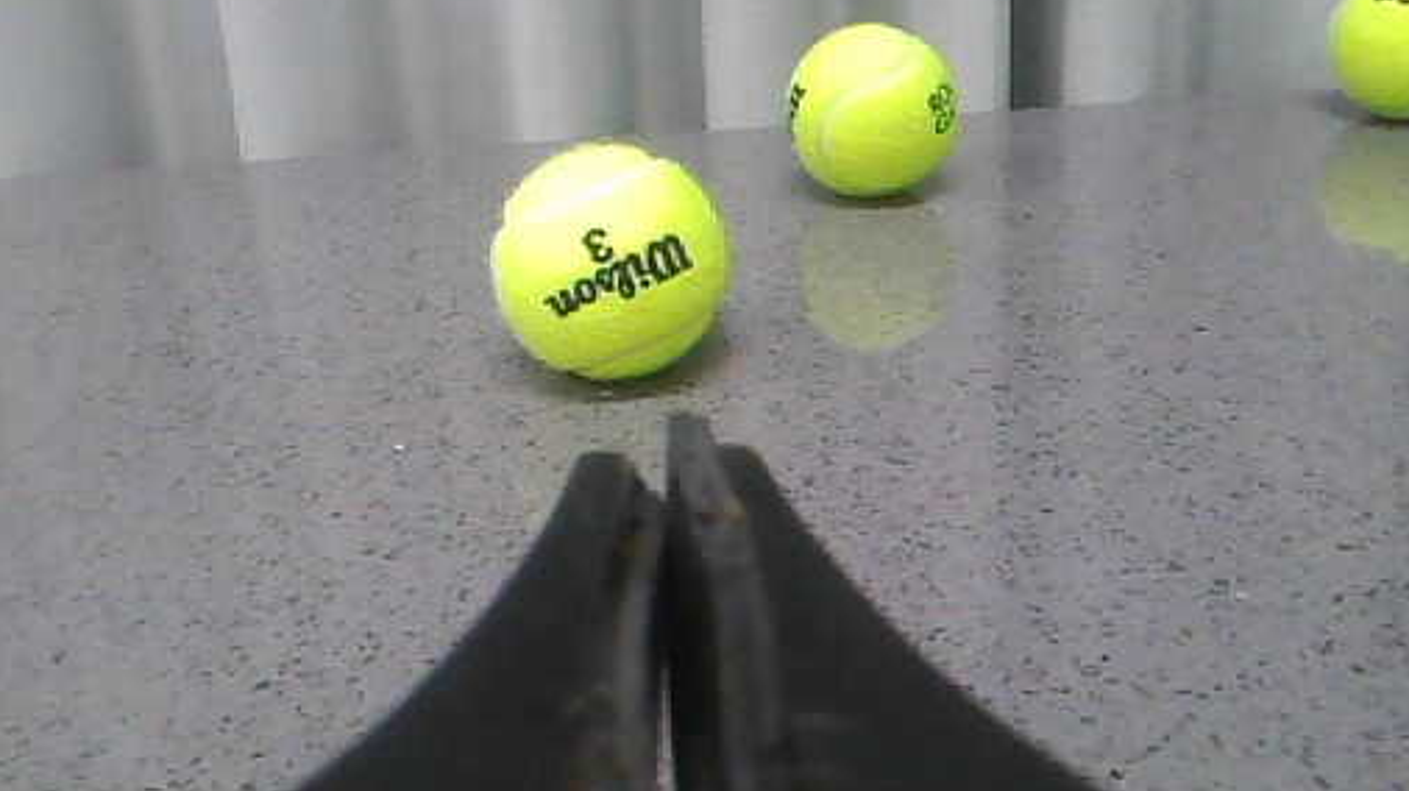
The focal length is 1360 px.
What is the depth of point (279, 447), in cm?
37.0
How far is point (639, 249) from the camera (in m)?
0.366
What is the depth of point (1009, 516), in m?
0.311
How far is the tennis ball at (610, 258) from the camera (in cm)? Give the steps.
Actual size ≈ 6.5 cm
Edge pixels: (575, 371), (644, 150)
Apparent size = √((644 - 575)² + (371 - 150)²) = 232 px
Distance from the camera = focal length × actual size / apparent size = 1360 × 6.5 / 232 = 38.1 cm
